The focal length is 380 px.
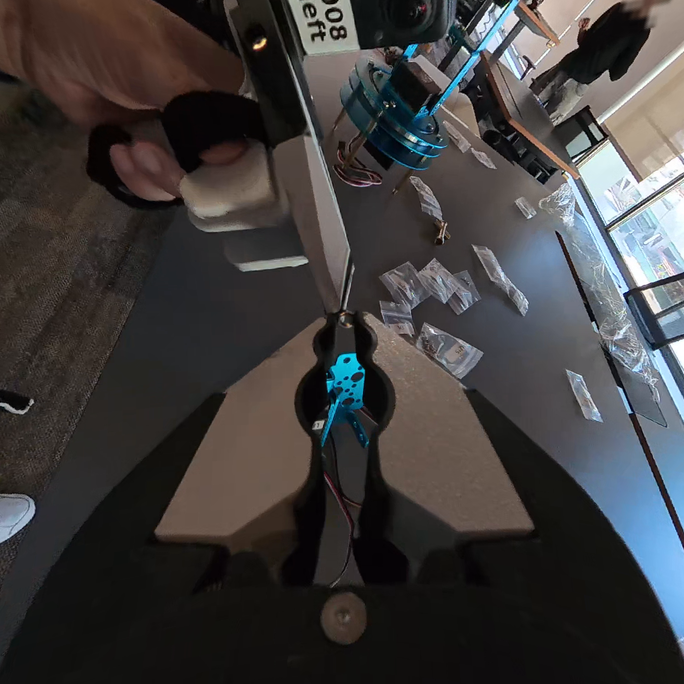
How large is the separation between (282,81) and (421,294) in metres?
0.260

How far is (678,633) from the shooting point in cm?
33.1

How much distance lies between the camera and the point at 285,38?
161 millimetres

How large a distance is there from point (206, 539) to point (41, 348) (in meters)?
1.355

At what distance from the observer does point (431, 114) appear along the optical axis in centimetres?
39.7

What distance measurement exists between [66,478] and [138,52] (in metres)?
0.175

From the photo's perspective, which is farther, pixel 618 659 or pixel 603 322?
pixel 603 322

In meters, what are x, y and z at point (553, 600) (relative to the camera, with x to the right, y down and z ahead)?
(0.031, 0.037, 0.054)

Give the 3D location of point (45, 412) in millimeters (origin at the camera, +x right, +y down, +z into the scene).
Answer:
(-802, 195, 1054)

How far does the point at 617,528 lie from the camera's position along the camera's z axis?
0.361m

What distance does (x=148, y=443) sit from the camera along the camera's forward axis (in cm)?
18.7

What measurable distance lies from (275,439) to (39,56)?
179 millimetres

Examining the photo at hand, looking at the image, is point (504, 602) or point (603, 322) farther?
point (603, 322)

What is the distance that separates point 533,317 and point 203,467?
0.498 meters

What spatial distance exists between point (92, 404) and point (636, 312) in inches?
118.26

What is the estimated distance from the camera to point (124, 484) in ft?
0.240

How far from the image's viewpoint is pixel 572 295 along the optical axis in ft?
1.987

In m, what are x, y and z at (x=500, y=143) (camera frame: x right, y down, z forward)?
(1.133, -1.411, 2.749)

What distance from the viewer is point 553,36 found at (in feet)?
10.767

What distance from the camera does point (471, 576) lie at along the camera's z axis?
2.32 inches
